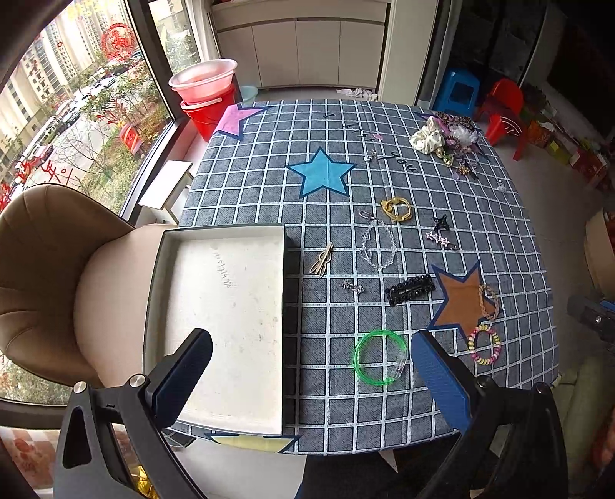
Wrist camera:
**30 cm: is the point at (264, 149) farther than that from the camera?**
Yep

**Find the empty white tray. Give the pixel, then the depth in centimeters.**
(227, 245), 36.0 cm

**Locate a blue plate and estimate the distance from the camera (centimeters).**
No blue plate in view

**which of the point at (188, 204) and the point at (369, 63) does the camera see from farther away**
The point at (369, 63)

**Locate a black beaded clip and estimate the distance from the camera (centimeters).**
(409, 288), 32.7 cm

